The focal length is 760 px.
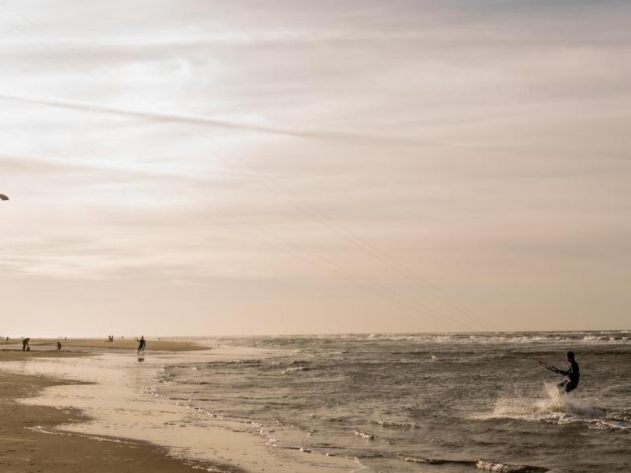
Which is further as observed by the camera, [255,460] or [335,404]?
[335,404]

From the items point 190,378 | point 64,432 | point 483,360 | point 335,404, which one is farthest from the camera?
point 483,360

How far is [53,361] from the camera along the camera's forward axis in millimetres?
53321

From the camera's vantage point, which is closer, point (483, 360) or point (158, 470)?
point (158, 470)

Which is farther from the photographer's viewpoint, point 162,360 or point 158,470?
point 162,360

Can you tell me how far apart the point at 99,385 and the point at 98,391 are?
3.36 m

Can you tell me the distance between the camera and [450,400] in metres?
26.8

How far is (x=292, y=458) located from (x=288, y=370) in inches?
1145

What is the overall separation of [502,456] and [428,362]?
37.2m

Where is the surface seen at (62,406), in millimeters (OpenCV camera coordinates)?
(-7599, 5111, 23127)

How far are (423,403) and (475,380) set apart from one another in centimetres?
1014

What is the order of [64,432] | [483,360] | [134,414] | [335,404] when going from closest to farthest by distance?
[64,432] < [134,414] < [335,404] < [483,360]

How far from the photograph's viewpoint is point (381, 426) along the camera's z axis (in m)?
20.4

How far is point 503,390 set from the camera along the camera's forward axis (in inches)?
1189

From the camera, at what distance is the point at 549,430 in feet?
64.0

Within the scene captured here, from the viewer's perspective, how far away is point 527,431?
19351mm

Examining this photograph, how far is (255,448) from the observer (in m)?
16.4

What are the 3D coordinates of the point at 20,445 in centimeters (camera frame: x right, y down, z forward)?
(-572, 406, 1495)

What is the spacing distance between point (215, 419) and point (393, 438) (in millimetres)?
5577

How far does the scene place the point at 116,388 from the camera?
30.9 m

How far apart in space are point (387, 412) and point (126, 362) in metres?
34.7

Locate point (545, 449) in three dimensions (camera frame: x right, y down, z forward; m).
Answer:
(5.09, 4.71, 16.83)

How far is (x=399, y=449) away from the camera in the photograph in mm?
16744
